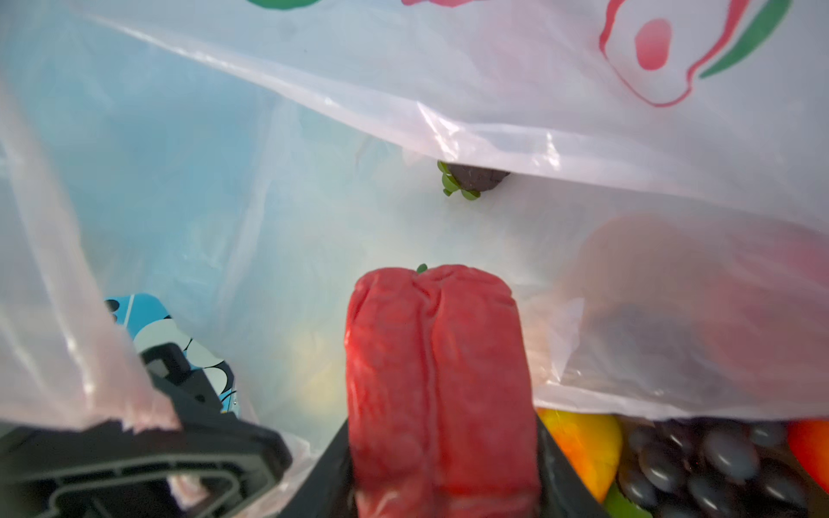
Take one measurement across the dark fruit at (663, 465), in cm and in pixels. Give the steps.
Actual span ≈ 1.7 cm
Opposite edges: (649, 480), (676, 453)
Span in pixels = √((676 - 649)² + (480 - 453)²) = 38 px
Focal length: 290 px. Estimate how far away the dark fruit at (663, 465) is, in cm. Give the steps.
Distance from the camera = focal length × actual span / span in pixels = 290 × 1.7 / 38 = 13.0 cm
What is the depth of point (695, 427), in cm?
13.3
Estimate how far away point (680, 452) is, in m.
0.14
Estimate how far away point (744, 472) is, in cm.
11.7
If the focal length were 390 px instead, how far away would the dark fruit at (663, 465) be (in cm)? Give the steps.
Distance from the camera = focal length × actual span / span in pixels = 390 × 1.7 / 38 = 17.4 cm
